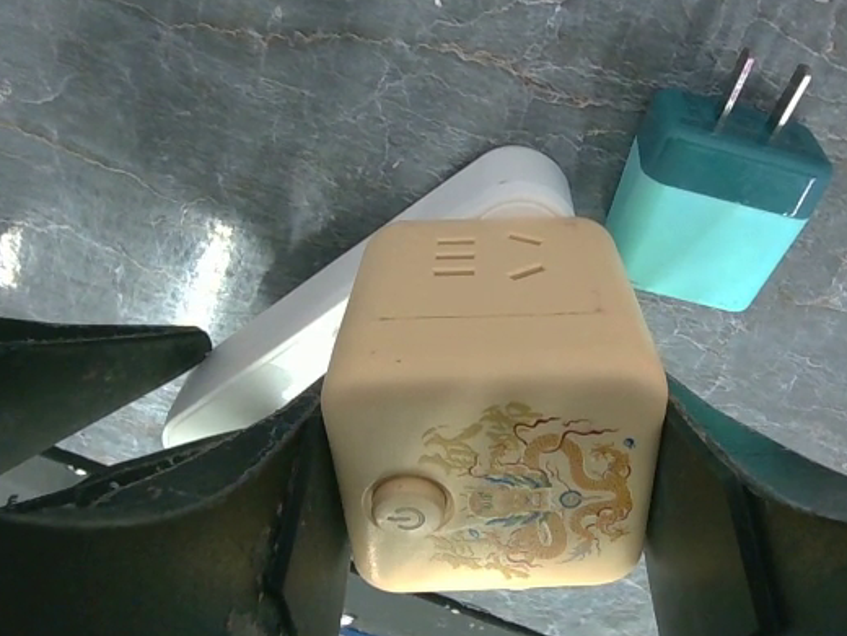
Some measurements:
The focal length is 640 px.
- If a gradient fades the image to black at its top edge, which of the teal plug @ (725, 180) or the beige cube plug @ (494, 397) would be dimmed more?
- The teal plug.
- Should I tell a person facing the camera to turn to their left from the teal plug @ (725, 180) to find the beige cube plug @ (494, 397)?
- No.
